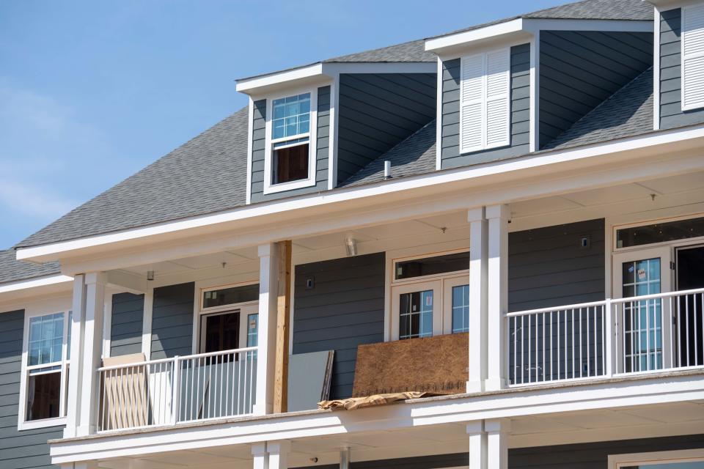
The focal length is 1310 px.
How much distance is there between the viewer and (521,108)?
18578 mm

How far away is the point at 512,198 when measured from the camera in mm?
17766

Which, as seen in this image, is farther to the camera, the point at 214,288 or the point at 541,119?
the point at 214,288

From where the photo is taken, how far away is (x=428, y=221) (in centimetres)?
1970

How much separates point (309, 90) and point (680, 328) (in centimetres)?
688

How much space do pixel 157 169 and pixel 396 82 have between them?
5859 millimetres

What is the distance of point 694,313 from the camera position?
1608cm

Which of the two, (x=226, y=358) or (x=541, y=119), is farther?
(x=226, y=358)

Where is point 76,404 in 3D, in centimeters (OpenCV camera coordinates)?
(-449, 277, 2142)

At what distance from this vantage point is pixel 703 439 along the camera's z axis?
17.4 m

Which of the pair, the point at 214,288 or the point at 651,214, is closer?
the point at 651,214

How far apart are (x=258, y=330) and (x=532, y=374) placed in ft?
14.7

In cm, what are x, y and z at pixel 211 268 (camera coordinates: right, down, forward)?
(-241, 59, 2256)

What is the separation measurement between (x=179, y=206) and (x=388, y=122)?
3793 mm

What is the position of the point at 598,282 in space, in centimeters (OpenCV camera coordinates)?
(349, 68, 1856)

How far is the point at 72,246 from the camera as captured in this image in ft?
70.9

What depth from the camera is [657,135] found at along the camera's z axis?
16234mm

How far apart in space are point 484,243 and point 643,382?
9.92ft

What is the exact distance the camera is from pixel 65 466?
832 inches

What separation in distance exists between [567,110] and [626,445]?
480 centimetres

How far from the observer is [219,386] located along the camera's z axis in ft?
71.5
